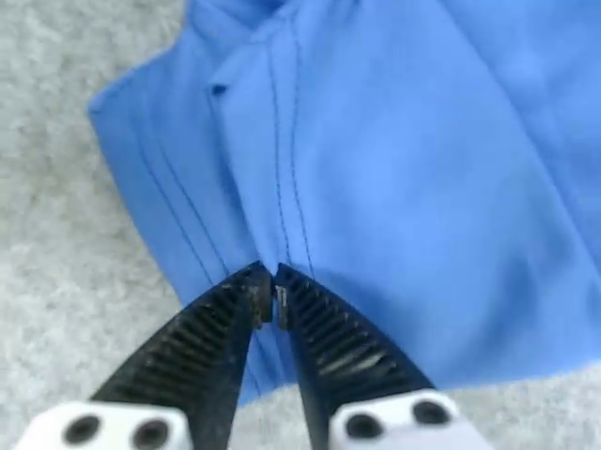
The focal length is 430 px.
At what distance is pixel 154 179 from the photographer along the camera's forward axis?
0.126 metres

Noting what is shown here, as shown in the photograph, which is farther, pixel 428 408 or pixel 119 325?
pixel 119 325

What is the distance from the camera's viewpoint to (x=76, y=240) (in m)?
0.141

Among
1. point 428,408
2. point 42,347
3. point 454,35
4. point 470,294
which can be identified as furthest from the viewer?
point 42,347

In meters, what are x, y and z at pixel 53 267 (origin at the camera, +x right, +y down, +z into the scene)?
(-0.082, 0.017, 0.146)

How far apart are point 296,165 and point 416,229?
0.137 feet

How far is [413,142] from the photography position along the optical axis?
12.3cm

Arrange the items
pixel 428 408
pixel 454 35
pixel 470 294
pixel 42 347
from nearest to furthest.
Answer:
pixel 428 408
pixel 454 35
pixel 470 294
pixel 42 347

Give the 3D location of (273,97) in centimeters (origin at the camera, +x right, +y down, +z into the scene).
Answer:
(-0.6, -3.4, 11.8)

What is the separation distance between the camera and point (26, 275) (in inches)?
5.80

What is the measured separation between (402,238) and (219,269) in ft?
0.187

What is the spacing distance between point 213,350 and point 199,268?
1.58 inches

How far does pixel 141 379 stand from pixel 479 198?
0.103 m

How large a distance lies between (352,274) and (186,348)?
59 millimetres

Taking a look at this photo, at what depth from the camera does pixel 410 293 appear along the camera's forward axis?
13.6 cm

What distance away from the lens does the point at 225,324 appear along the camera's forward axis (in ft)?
0.340

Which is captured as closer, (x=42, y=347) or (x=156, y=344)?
(x=156, y=344)

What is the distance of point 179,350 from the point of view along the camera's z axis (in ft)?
0.312

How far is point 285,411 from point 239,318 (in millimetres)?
76

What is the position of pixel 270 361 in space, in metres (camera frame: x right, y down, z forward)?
(-0.008, 0.049, 0.146)

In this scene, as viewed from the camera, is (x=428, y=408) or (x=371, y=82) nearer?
(x=428, y=408)

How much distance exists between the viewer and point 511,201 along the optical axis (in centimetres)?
12.8

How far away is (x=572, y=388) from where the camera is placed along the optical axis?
0.530 feet
